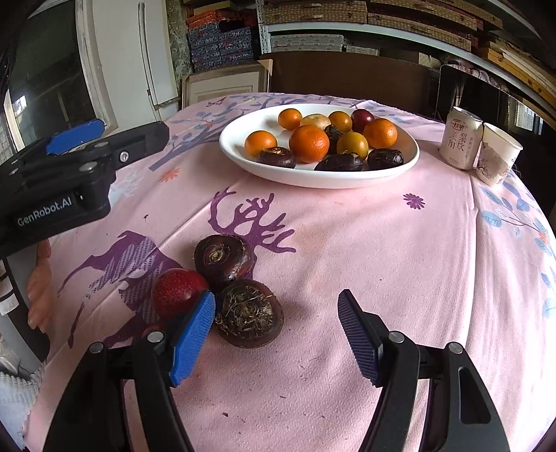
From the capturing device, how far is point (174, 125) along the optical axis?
0.43 metres

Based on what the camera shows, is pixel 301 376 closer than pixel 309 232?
Yes

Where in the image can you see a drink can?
[461,139]

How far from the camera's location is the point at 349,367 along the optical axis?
0.10 meters

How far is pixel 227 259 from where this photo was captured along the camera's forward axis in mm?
141

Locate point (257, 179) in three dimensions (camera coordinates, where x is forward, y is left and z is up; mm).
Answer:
(237, 22, 50)

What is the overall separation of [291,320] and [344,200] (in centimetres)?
12.8

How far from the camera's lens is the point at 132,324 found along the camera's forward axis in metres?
0.13

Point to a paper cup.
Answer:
[496, 159]

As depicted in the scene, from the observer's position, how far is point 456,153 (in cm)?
23.8

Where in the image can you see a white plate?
(236, 150)

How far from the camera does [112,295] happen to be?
0.476 feet

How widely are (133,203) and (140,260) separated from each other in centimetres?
10.5

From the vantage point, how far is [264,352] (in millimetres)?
115

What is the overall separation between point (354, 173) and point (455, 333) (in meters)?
0.15

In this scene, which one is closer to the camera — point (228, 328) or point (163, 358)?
point (163, 358)

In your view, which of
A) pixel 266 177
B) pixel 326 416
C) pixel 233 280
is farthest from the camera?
pixel 266 177

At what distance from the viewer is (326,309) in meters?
0.13

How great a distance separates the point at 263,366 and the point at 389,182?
0.726 feet

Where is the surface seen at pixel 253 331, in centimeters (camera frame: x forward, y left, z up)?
(10.9, 1.3, -5.6)

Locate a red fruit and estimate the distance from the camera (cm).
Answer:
(177,290), 11.2 cm
